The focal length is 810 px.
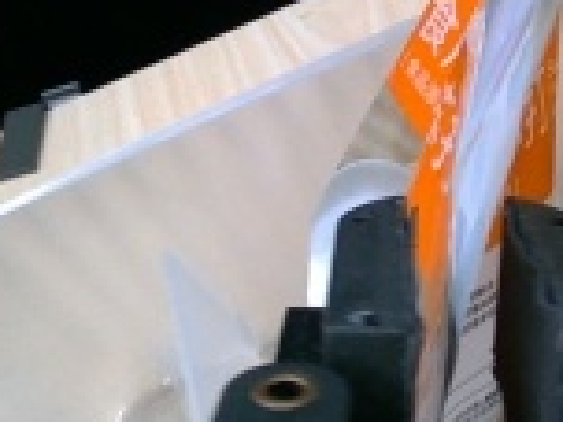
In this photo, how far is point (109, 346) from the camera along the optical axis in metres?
0.259

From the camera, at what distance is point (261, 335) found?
0.272 m

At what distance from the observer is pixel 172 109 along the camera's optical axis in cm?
37.1

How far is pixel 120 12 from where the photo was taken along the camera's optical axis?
3.005 feet

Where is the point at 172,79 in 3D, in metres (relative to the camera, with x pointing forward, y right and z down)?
(0.383, -0.049, -0.061)

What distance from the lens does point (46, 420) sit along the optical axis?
0.247 meters

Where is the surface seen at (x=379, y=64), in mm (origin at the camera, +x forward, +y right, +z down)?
(215, 27, -40)

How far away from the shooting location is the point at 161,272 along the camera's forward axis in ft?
0.802

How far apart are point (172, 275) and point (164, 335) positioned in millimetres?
30

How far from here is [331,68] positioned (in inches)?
8.40

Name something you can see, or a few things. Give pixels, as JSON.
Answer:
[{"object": "clear plastic container", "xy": [53, 316]}]

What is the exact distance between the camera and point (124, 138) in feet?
1.210

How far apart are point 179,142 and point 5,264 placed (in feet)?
0.187
